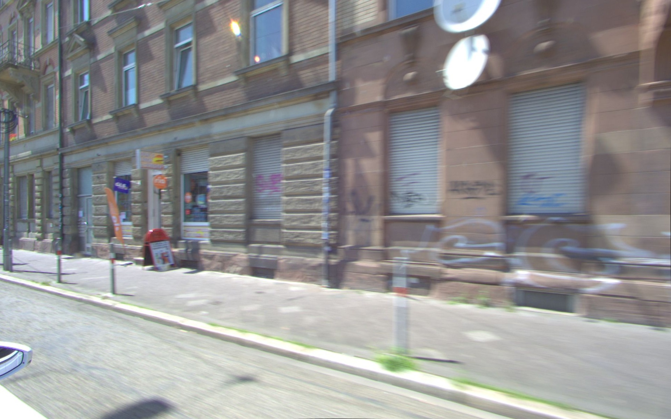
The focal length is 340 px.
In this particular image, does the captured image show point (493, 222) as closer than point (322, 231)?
Yes

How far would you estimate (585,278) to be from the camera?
490 centimetres

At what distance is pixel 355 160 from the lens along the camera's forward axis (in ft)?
22.5

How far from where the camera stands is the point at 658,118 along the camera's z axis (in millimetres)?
4527

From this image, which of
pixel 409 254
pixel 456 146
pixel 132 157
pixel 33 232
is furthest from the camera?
pixel 33 232

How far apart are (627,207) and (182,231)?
10.2m

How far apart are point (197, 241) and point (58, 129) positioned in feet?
31.5

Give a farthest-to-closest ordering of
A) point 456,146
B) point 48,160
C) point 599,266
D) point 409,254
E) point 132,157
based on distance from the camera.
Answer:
point 48,160 → point 132,157 → point 409,254 → point 456,146 → point 599,266

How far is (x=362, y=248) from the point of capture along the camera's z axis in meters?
6.75

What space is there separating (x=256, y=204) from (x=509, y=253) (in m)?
5.76

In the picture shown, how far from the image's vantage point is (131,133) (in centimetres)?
1095

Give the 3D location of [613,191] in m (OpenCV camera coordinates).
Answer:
(3.85, -0.32, 4.76)

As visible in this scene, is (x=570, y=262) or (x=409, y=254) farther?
(x=409, y=254)

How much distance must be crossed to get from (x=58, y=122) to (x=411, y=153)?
15357mm

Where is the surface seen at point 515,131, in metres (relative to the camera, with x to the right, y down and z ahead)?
(2.94, -1.33, 5.61)

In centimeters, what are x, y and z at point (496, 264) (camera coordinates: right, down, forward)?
(257, 74, 548)

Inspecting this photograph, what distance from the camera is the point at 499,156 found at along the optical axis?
18.1ft

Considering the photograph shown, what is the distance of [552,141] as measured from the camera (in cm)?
536

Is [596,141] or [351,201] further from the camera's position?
[351,201]

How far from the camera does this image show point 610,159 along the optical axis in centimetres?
478

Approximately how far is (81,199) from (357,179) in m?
12.5

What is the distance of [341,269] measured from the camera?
6.90 meters

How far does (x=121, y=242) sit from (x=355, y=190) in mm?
9091
